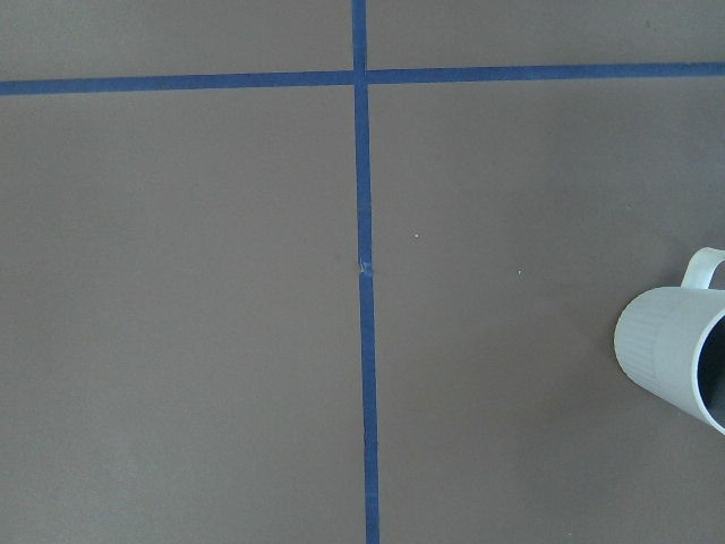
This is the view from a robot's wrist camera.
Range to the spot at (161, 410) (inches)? About 14.8 in.
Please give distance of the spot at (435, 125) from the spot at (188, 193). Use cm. About 18.0 cm.
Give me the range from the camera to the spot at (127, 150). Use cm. About 36.8 cm.
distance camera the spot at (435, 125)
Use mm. About 370 mm.
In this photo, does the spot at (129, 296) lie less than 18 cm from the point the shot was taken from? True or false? False.
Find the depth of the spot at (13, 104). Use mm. About 365 mm.
